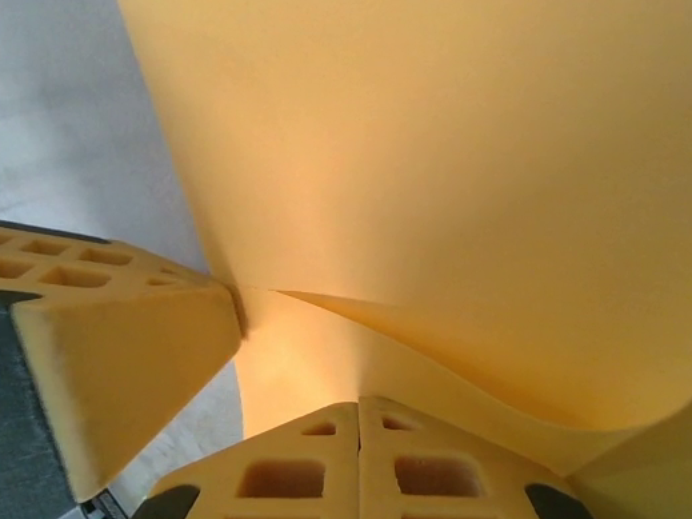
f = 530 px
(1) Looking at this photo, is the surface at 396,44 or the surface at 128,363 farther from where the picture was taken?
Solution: the surface at 128,363
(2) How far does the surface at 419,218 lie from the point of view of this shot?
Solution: 0.067 m
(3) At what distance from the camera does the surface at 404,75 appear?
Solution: 0.060 m
